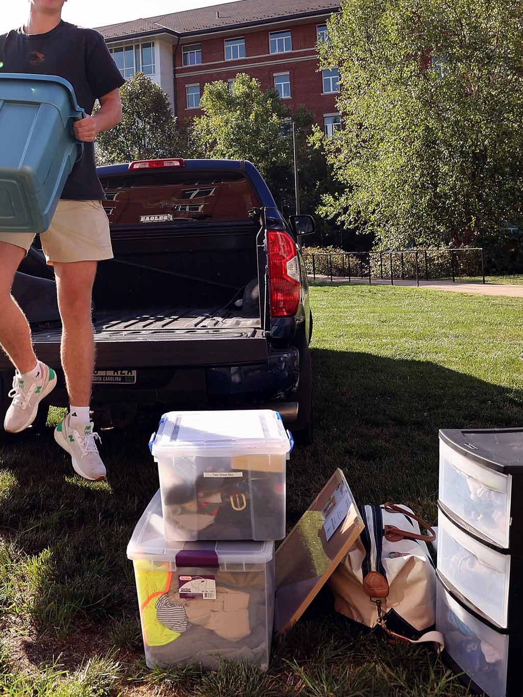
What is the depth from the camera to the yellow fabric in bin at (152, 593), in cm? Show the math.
Opposite edges: (150, 560), (161, 645)
Physical size across the view ≈ 23.5 cm
Size in the image = sqrt((161 - 150)^2 + (645 - 560)^2) = 86 px
Focal length ≈ 690 px
Depth = focal length * physical size / size in the image = 690 * 23.5 / 86 = 188.5 cm
